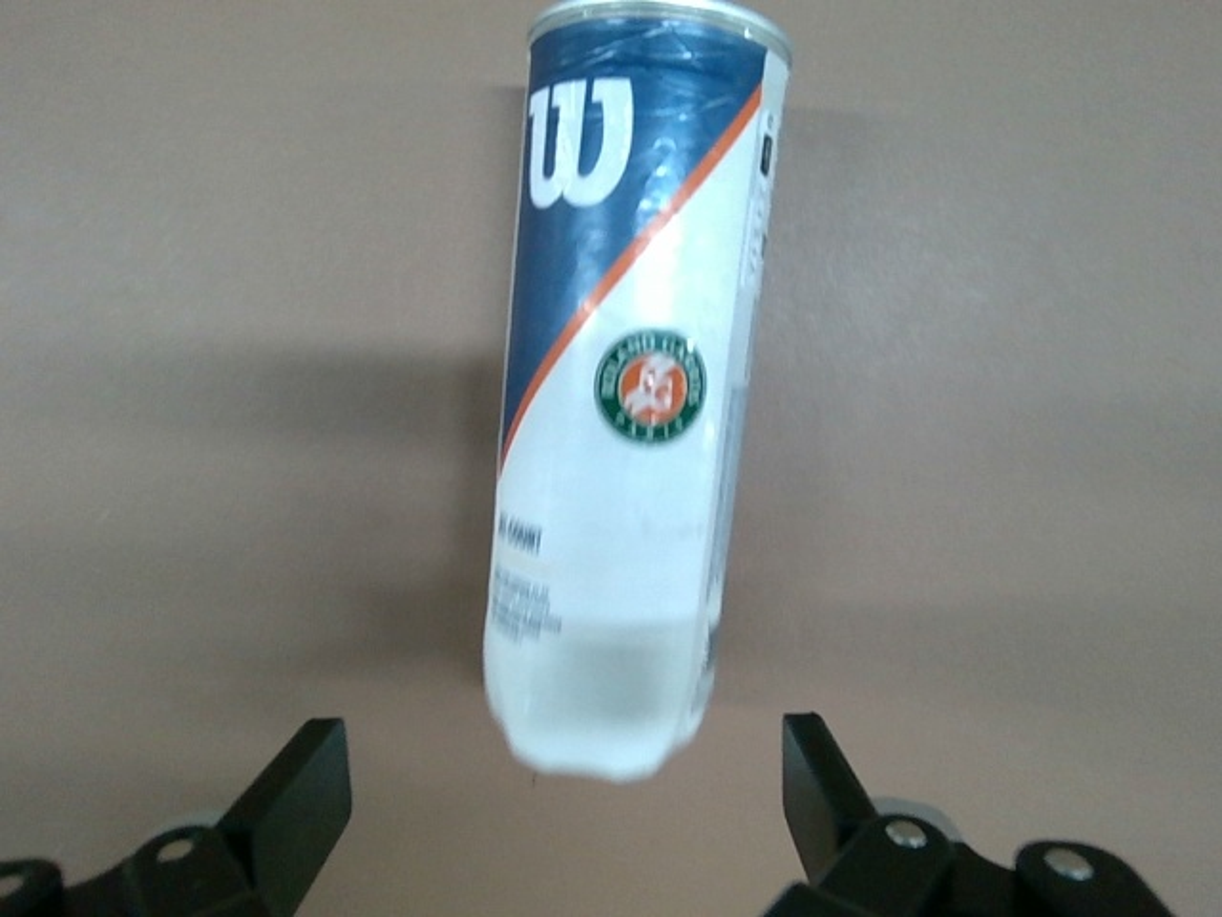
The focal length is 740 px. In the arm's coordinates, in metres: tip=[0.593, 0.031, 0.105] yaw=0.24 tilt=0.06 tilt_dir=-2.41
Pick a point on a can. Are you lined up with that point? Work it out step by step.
Can: at (631, 383)
Spot straight below the gripper: (583, 652)
Gap right in the image ≈ 0.014 m
Gap up in the image ≈ 0.075 m
Image right, in the arm's axes = (cos(yaw), sin(yaw)) = (cos(0.24), sin(0.24)) = (0.971, 0.238)
Image up, in the arm's axes = (-sin(yaw), cos(yaw)) = (-0.238, 0.971)
Move = gap right × image right + gap up × image up = 0.014 × (0.971, 0.238) + 0.075 × (-0.238, 0.971) = (-0.004, 0.076) m
New position = tip + move = (0.593, 0.031) + (-0.004, 0.076) = (0.589, 0.107) m
Distance to move = √((-0.004)² + 0.076²) = 0.076 m
Lined up (within 0.02 m)? 0.076 ≥ 0.02, so no
